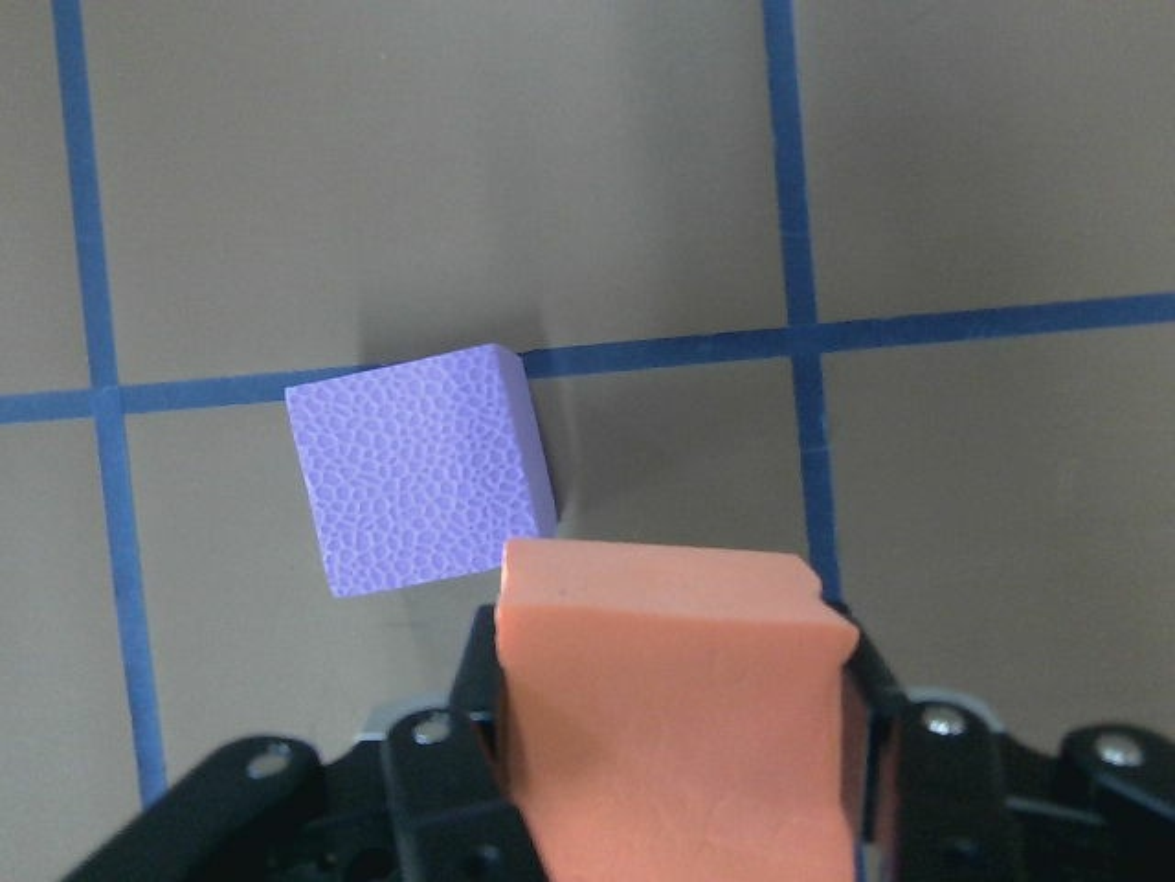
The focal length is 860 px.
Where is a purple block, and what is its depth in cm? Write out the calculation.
Position in the image: (423, 463)
Edges: (400, 364), (447, 580)
Size in the image = sqrt((447 - 400)**2 + (580 - 364)**2) = 221 px
True size ~ 6.0 cm
Depth = focal length * true size / size in the image = 860 * 6.0 / 221 = 23.3 cm
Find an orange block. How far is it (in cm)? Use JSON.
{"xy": [671, 699], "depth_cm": 13.0}
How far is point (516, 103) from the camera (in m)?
0.287
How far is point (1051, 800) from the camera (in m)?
0.101
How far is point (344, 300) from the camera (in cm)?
29.1
